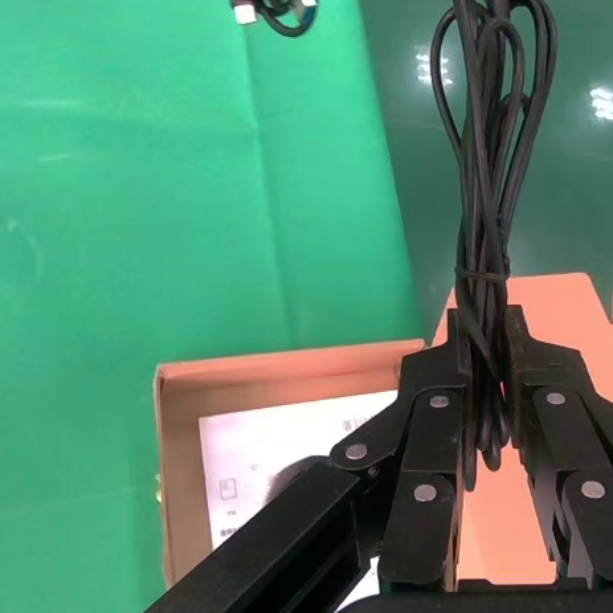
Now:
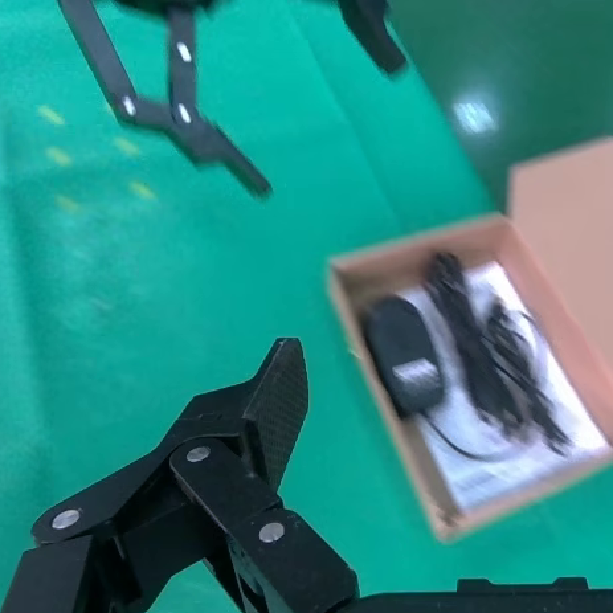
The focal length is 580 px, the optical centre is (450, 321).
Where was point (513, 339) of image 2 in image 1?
hidden
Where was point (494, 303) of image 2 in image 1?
hidden
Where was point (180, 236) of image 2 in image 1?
out of view
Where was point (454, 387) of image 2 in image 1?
hidden
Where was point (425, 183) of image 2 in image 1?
[332, 236]
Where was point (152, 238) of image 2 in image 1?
out of view
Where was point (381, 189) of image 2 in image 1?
[269, 230]
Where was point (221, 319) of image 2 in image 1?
out of view
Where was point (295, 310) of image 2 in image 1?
[79, 398]
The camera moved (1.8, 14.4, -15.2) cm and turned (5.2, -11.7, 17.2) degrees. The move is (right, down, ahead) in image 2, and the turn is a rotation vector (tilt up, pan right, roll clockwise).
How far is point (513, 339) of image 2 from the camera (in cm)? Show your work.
In image 1: hidden, so can't triangulate
Estimated depth: about 55.0 cm
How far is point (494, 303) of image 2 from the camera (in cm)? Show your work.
In image 1: hidden, so can't triangulate
Estimated depth: about 56.6 cm
